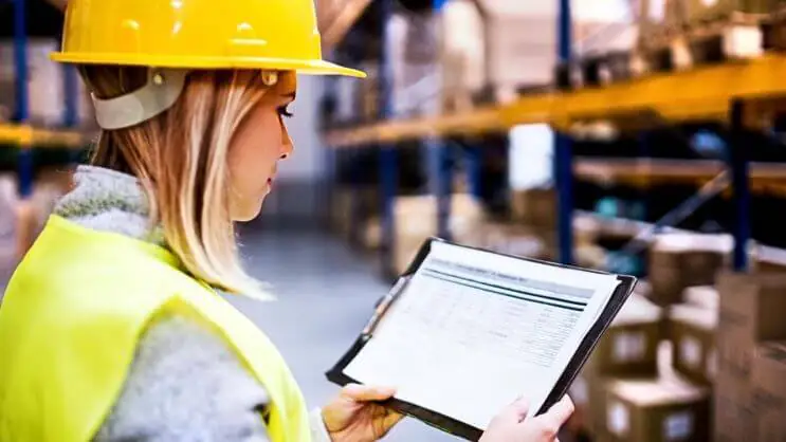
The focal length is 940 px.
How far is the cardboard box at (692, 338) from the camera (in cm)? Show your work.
Edge pixels: (692, 304), (690, 377)
Real size ≈ 27.4 cm
Apparent size = √((692 - 690)² + (377 - 304)²) = 73 px
Depth = focal length · real size / apparent size = 940 · 27.4 / 73 = 352.8 cm
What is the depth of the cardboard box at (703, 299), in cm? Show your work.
Edge pixels: (682, 295), (719, 298)
Real size ≈ 15.4 cm
Apparent size = √((719 - 682)² + (298 - 295)²) = 37 px
Depth = focal length · real size / apparent size = 940 · 15.4 / 37 = 391.2 cm
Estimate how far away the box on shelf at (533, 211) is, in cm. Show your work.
Edge pixels: (511, 208), (556, 208)
Real size ≈ 32.1 cm
Apparent size = 556 - 511 = 45 px
Depth = focal length · real size / apparent size = 940 · 32.1 / 45 = 670.5 cm
